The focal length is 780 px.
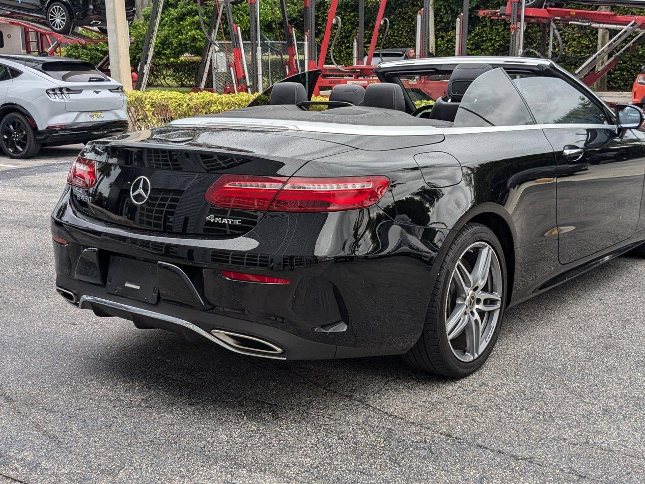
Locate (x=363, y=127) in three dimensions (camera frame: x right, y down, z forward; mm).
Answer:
(179, -499, 3356)

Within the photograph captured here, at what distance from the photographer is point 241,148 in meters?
3.07

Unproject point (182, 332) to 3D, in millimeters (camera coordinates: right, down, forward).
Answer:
(-549, 356, 3075)

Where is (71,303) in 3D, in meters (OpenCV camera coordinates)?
(-1.10, 0.27, 3.44)

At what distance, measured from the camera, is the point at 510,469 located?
8.86ft

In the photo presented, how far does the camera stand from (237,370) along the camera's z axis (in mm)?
3613

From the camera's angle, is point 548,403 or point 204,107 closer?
point 548,403

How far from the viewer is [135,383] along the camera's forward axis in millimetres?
3491

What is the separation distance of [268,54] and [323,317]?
656 inches

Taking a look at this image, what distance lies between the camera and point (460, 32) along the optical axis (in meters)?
15.5

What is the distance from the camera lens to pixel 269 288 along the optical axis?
2862 mm

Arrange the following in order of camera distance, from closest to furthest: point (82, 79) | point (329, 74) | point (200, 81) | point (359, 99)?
1. point (359, 99)
2. point (82, 79)
3. point (329, 74)
4. point (200, 81)

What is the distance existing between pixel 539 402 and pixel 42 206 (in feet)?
20.1

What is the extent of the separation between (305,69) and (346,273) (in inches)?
650

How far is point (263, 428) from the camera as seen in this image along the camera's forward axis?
304 centimetres

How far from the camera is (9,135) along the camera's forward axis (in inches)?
471

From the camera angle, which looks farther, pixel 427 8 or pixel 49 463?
pixel 427 8

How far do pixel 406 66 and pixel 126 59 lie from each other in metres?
11.7

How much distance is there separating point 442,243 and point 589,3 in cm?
1391

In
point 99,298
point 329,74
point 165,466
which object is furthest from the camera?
point 329,74

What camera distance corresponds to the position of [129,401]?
329 cm

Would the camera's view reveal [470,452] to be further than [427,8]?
No

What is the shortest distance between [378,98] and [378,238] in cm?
150
